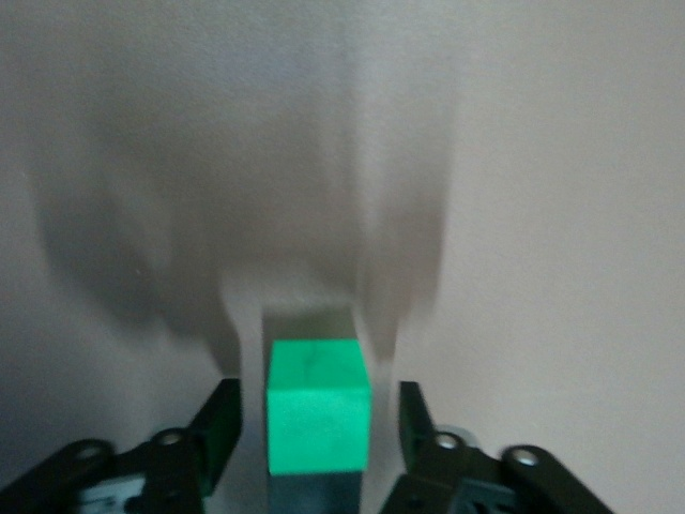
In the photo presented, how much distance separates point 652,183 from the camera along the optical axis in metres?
0.162

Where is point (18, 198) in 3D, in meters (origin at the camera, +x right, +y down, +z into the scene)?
(-0.115, -0.022, 0.145)

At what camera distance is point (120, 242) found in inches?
5.96

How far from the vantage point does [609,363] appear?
7.26 inches

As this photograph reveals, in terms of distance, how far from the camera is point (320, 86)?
143 millimetres

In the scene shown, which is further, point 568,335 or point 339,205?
point 568,335

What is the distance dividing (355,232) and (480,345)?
0.073 meters

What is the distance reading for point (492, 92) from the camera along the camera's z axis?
148mm

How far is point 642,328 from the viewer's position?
0.587 feet

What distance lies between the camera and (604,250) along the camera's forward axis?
0.166 m

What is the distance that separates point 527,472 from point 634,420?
5.46 inches

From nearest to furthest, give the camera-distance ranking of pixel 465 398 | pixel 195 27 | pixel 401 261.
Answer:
pixel 195 27 → pixel 401 261 → pixel 465 398

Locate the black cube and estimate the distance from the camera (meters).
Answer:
(310, 496), 0.153 meters

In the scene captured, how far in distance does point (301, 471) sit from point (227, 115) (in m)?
0.122

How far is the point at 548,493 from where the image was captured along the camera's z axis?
92mm

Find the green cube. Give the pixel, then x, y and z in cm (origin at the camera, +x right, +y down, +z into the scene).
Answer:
(319, 404), at (-0.8, 4.5, 13.1)

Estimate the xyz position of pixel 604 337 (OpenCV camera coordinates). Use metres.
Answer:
(0.113, 0.033, 0.180)

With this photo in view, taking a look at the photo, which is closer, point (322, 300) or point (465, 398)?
point (322, 300)

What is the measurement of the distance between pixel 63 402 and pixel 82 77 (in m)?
0.125
